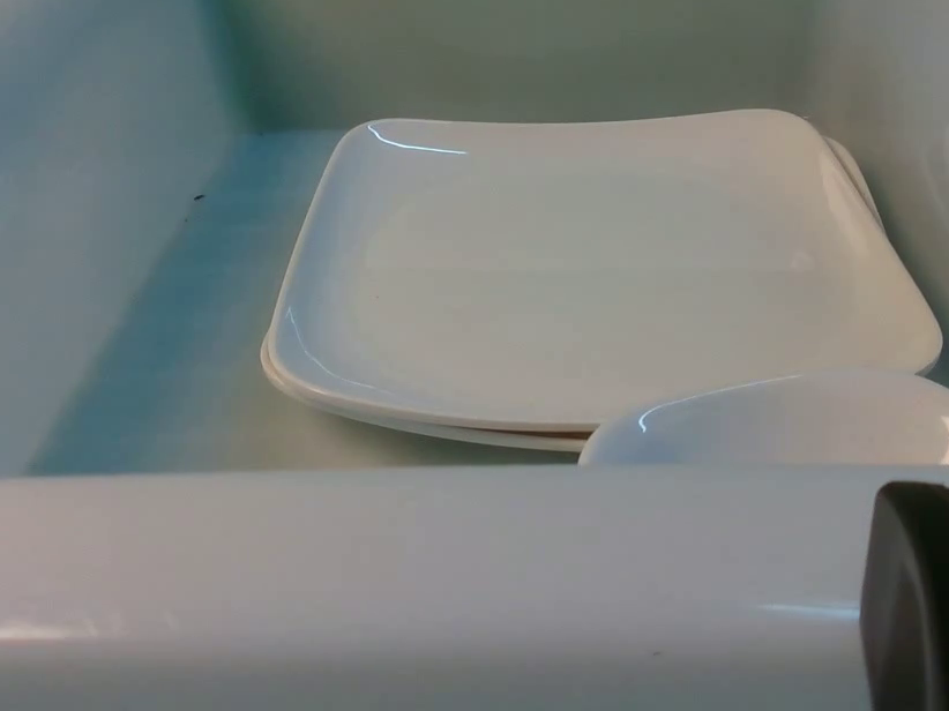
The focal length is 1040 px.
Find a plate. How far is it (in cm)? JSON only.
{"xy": [592, 274], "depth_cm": 44.8}
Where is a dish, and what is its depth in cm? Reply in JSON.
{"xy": [812, 421], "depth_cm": 32.0}
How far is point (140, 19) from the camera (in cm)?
47.2
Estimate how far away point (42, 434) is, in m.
0.386
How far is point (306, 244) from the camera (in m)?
0.447
